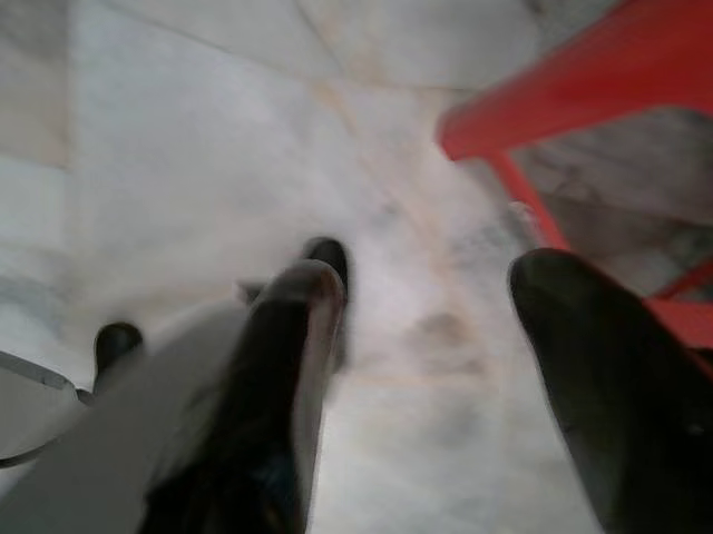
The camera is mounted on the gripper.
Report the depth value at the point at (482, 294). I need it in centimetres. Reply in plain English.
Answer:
Maybe 63.9 cm.
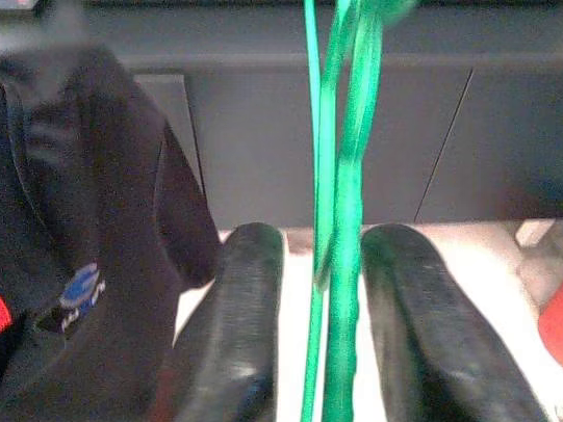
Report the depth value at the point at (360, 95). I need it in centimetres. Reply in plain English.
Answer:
Maybe 8.7 cm.
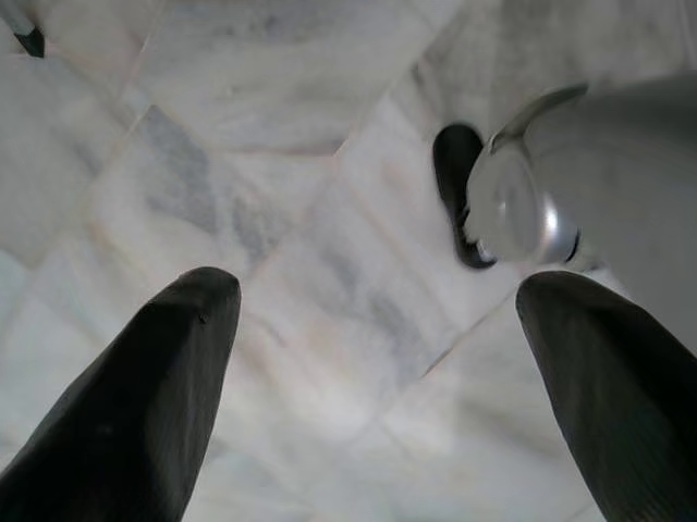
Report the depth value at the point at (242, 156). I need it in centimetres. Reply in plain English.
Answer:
Maybe 61.1 cm.
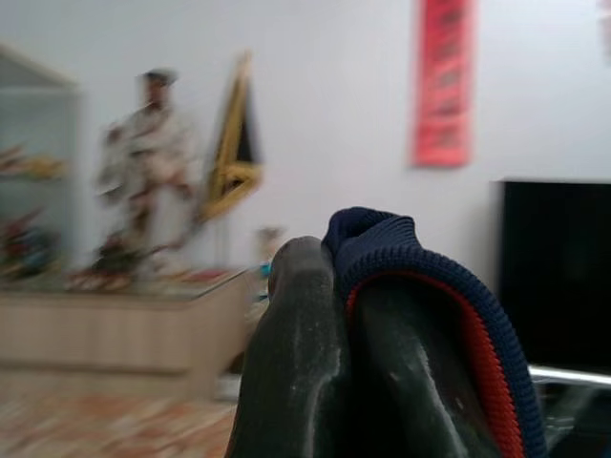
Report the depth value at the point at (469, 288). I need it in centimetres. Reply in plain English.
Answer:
Maybe 6.1 cm.
